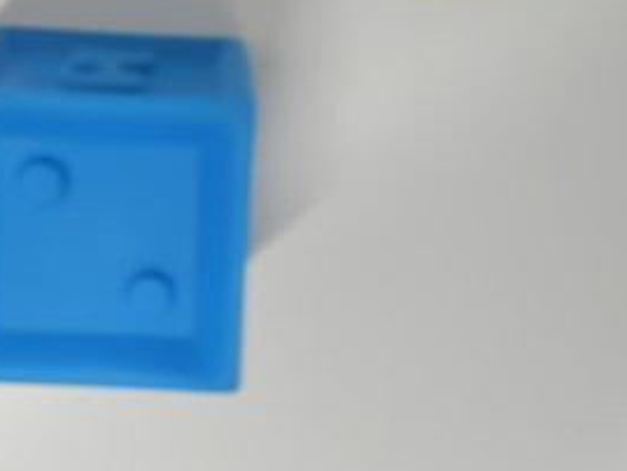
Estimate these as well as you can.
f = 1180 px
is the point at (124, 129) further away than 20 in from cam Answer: No
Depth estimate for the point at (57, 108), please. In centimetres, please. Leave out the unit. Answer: 19.5
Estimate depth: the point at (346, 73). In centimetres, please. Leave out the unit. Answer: 24.7
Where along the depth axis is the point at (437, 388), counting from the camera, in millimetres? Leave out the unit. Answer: 275
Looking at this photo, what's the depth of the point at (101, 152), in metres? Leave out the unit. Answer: 0.199
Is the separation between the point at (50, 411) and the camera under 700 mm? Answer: Yes
